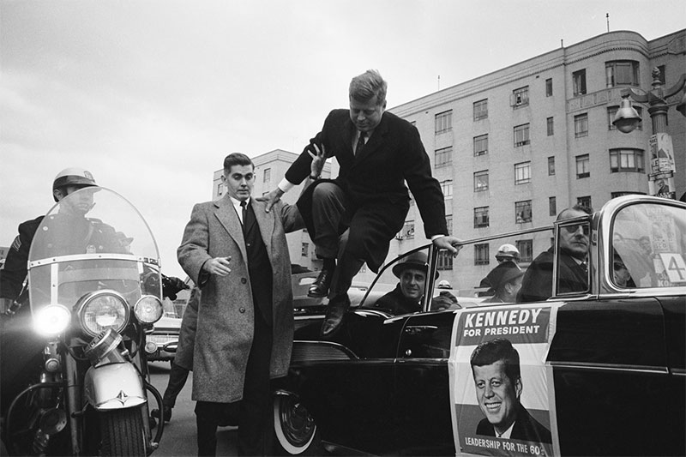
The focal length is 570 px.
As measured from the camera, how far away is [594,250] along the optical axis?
8.98ft

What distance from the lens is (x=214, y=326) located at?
3.80 m

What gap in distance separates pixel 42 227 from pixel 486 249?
2.83 m

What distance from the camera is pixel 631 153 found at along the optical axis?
31203 mm

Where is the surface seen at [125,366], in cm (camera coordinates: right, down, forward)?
(-120, 76, 313)

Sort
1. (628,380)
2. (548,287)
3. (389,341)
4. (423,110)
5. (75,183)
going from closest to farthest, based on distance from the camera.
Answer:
(628,380)
(548,287)
(389,341)
(75,183)
(423,110)

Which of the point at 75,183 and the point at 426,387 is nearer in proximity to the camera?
the point at 426,387

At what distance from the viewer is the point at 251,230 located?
411 cm

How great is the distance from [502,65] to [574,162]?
792 cm

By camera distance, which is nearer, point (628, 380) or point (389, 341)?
point (628, 380)

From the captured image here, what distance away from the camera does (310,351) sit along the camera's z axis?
415 centimetres

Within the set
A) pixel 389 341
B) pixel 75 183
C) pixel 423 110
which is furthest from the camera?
pixel 423 110

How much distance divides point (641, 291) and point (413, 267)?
5.09 ft

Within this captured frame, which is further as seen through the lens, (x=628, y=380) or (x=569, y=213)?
(x=569, y=213)

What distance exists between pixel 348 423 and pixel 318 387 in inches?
15.2

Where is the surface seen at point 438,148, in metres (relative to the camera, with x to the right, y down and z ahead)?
(6.60, -5.50, 39.03)

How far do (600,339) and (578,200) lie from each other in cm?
3264

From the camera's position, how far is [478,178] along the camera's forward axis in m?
36.3

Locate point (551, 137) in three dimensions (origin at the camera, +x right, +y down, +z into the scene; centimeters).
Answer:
(1237, -539, 3353)

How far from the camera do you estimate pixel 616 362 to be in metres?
2.31

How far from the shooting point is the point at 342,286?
3.80 metres

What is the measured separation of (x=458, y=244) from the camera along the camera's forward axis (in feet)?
11.8

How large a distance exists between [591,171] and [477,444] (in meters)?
32.3
